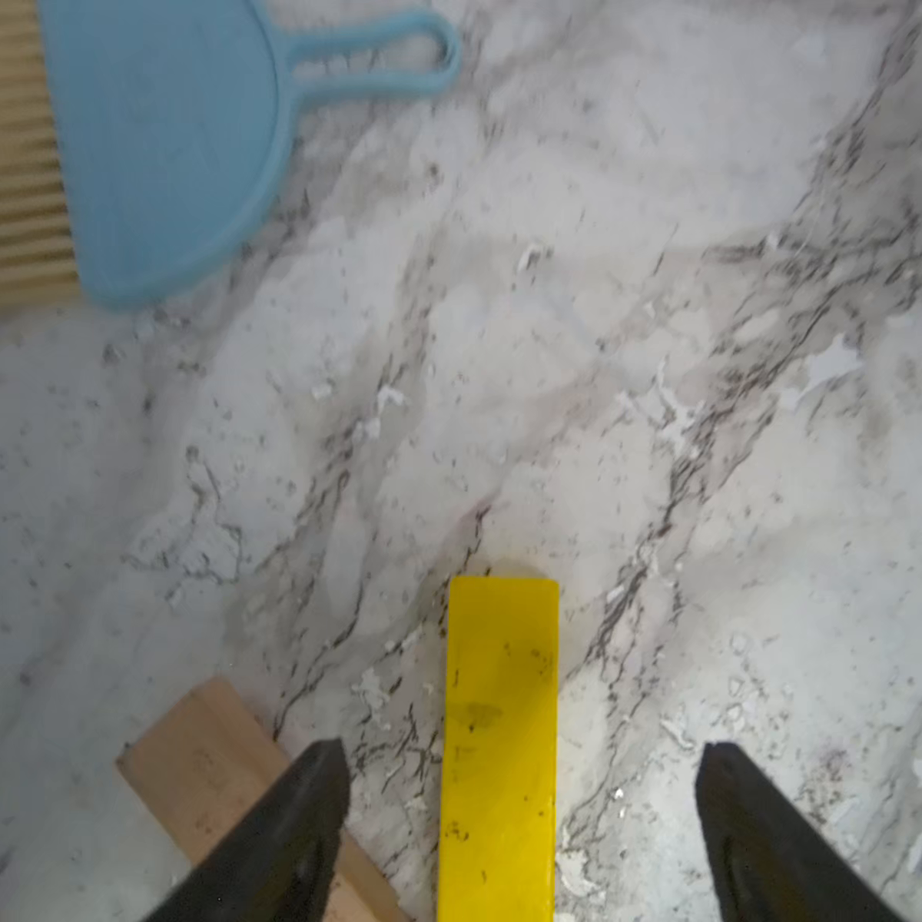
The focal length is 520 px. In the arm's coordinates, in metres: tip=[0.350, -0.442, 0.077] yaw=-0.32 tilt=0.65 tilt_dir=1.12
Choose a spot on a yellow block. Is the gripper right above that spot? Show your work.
Yellow block: pixel (499, 744)
Going straight down, the gripper lands at: (502, 702)
Offset right in the picture ≈ -0.001 m
Offset up in the picture ≈ -0.011 m
Picture right, in the arm's axes = (cos(yaw), sin(yaw)) = (cos(-0.32), sin(-0.32)) = (0.949, -0.315)
Picture up, in the arm's axes = (-sin(yaw), cos(yaw)) = (0.315, 0.949)
Move = offset right × picture right + offset up × picture up = -0.001 × (0.949, -0.315) + (-0.011) × (0.315, 0.949) = (-0.004, -0.010) m
New position = tip + move = (0.350, -0.442) + (-0.004, -0.010) = (0.346, -0.452) m
Distance to move = √((-0.004)² + (-0.010)²) = 0.011 m
Lined up (within 0.02 m)? 0.011 < 0.02, so yes
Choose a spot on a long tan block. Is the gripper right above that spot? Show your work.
Long tan block: pixel (197, 767)
Going straight down, the gripper lands at: (502, 702)
Offset right in the picture ≈ -0.077 m
Offset up in the picture ≈ -0.014 m
Picture right, in the arm's axes = (cos(yaw), sin(yaw)) = (cos(-0.32), sin(-0.32)) = (0.949, -0.315)
Picture up, in the arm's axes = (-sin(yaw), cos(yaw)) = (0.315, 0.949)
Move = offset right × picture right + offset up × picture up = -0.077 × (0.949, -0.315) + (-0.014) × (0.315, 0.949) = (-0.077, 0.011) m
New position = tip + move = (0.350, -0.442) + (-0.077, 0.011) = (0.273, -0.431) m
Distance to move = √((-0.077)² + 0.011²) = 0.078 m
Lined up (within 0.02 m)? 0.078 ≥ 0.02, so no
